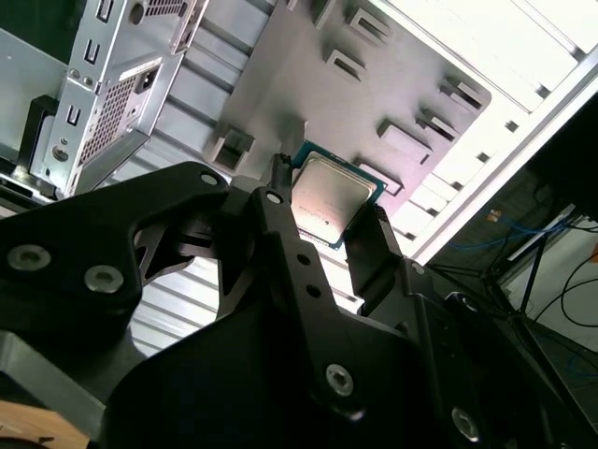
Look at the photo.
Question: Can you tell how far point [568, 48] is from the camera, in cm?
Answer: 33.5 centimetres.

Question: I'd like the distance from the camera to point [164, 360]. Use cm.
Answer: 6.1 centimetres.

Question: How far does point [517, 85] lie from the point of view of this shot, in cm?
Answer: 35.3 centimetres.

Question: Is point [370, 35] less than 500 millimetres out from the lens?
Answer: Yes.

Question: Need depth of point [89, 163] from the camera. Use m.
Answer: 0.288 metres.

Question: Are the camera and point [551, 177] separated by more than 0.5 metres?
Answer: Yes.

